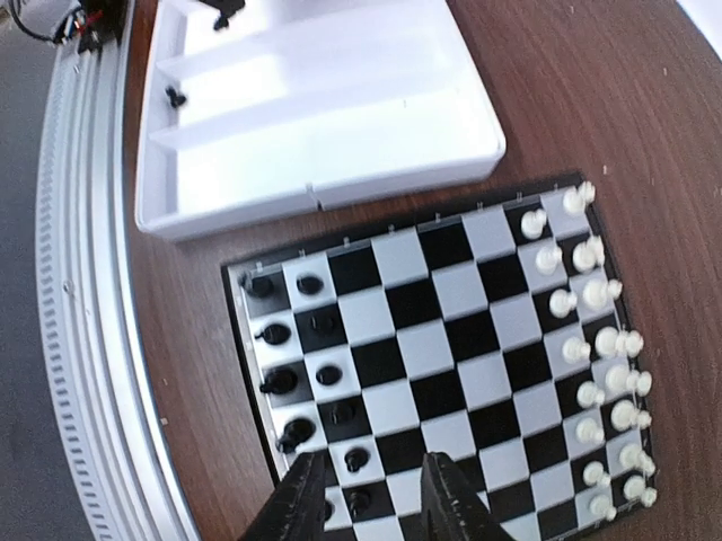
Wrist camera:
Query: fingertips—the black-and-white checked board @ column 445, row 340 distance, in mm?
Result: 159 millimeters
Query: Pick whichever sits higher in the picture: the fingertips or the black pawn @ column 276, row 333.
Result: the black pawn @ column 276, row 333
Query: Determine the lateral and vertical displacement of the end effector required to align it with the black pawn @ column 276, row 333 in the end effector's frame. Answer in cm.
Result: left: 6.1 centimeters, down: 5.2 centimeters
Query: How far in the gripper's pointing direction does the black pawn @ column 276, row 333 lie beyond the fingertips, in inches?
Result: 5.7 inches
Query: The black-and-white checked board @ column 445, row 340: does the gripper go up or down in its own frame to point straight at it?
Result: down
